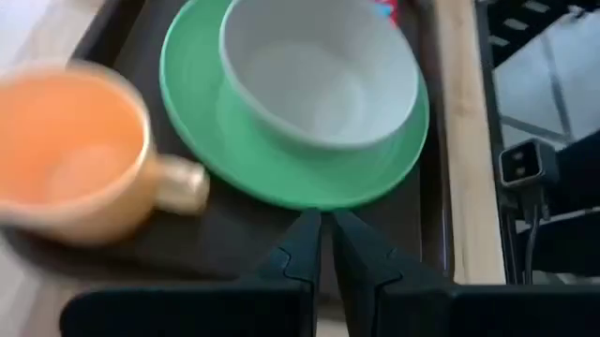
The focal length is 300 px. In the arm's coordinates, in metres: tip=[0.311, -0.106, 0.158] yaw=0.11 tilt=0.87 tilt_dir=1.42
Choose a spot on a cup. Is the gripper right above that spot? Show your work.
Cup: at (88, 178)
Spot straight below the gripper: (258, 281)
Error right in the image ~ -0.136 m
Error up in the image ~ 0.066 m
Image right, in the arm's axes = (cos(yaw), sin(yaw)) = (cos(0.11), sin(0.11)) = (0.994, 0.110)
Image up, in the arm's axes = (-sin(yaw), cos(yaw)) = (-0.110, 0.994)
Move = error right * image right + error up * image up = -0.136 * (0.994, 0.110) + 0.066 * (-0.110, 0.994) = (-0.142, 0.051) m
New position = tip + move = (0.311, -0.106) + (-0.142, 0.051) = (0.169, -0.055) m
Length of the move = sqrt((-0.142)**2 + 0.051**2) = 0.151 m
Lined up (within 0.02 m)? 0.151 >= 0.02, so no
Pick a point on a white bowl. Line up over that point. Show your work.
White bowl: at (320, 64)
Spot straight below the gripper: (258, 281)
Error right in the image ~ 0.044 m
Error up in the image ~ 0.216 m
Image right, in the arm's axes = (cos(yaw), sin(yaw)) = (cos(0.11), sin(0.11)) = (0.994, 0.110)
Image up, in the arm's axes = (-sin(yaw), cos(yaw)) = (-0.110, 0.994)
Move = error right * image right + error up * image up = 0.044 * (0.994, 0.110) + 0.216 * (-0.110, 0.994) = (0.020, 0.220) m
New position = tip + move = (0.311, -0.106) + (0.020, 0.220) = (0.331, 0.114) m
Length of the move = sqrt(0.020**2 + 0.220**2) = 0.221 m
Lined up already (within 0.02 m)? 0.221 >= 0.02, so no
